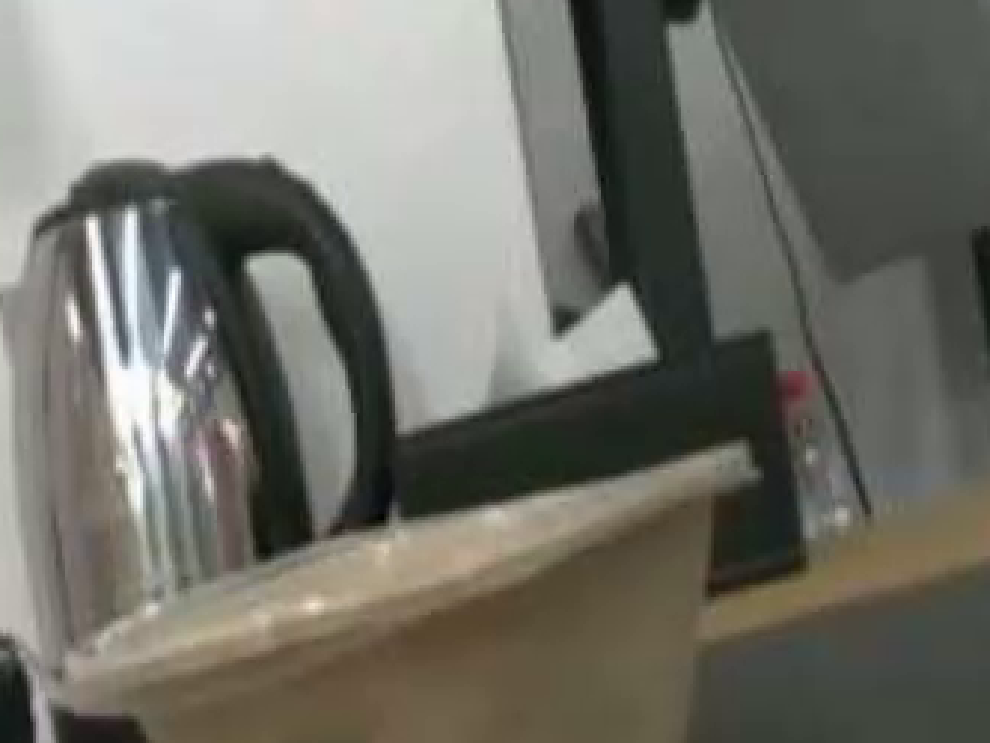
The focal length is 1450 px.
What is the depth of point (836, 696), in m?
0.497
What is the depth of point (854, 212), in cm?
207.8
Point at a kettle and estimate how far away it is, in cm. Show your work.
Pixel: (162, 450)
Endpoints: (16, 421), (390, 390)
Size in the image = √((390 - 16)² + (421 - 390)²) = 375 px
Real size ≈ 19.9 cm
Depth = focal length · real size / size in the image = 1450 · 19.9 / 375 = 76.9 cm
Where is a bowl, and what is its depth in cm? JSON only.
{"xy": [429, 717], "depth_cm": 29.8}
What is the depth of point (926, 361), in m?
2.800
